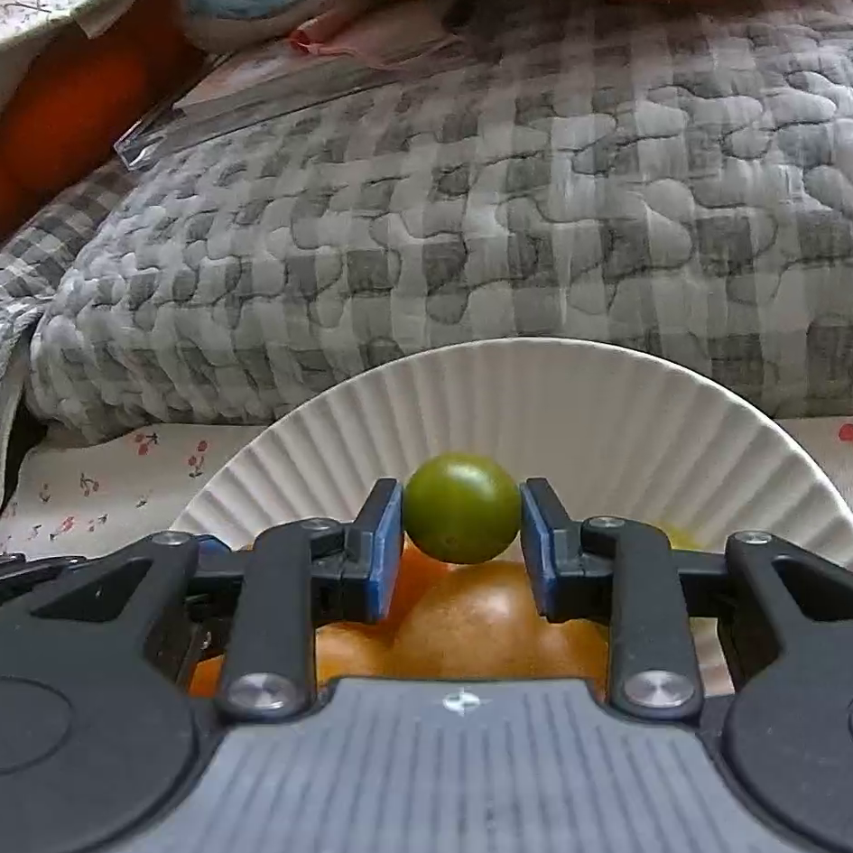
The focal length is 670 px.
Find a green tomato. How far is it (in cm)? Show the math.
Pixel: (461, 501)
Edges: (462, 453), (462, 563)
Apparent size = 563 - 453 = 110 px
True size ~ 2.3 cm
Depth = focal length * true size / apparent size = 670 * 2.3 / 110 = 14.0 cm
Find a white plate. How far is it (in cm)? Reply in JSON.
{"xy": [626, 432], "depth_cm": 17.0}
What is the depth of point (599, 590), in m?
0.094
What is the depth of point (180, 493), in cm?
26.8
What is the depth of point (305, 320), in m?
0.245
